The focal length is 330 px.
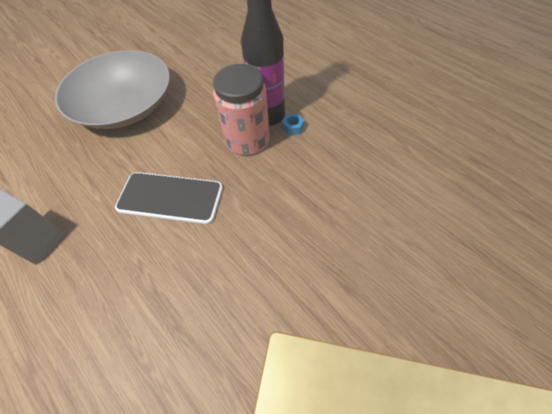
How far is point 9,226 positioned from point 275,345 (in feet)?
1.13

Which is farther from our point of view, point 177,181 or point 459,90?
point 459,90

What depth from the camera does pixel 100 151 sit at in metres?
0.55

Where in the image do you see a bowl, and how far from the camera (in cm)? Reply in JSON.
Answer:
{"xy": [113, 89], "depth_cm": 62.0}

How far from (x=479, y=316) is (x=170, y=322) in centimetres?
36.8

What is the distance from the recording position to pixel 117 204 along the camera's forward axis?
0.48 m

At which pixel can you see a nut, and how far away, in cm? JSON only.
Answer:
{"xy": [292, 120], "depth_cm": 55.7}

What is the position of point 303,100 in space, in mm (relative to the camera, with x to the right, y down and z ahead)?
(50, -192, 592)

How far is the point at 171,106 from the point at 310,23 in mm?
364

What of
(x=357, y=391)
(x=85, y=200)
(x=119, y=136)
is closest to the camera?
(x=357, y=391)

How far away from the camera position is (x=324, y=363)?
0.36m

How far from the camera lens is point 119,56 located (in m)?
0.61

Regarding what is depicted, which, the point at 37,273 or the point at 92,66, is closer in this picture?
the point at 37,273

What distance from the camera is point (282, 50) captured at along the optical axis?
1.525ft

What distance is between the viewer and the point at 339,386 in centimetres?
34.7

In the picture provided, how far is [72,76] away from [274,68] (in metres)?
0.38

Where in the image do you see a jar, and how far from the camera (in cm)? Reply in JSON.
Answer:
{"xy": [242, 107], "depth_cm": 44.3}

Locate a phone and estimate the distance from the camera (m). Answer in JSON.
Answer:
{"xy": [170, 197], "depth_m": 0.484}

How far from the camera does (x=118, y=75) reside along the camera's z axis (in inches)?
24.55

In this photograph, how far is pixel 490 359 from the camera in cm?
36.6

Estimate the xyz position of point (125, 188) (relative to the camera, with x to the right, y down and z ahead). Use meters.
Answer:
(-0.227, -0.027, 0.495)
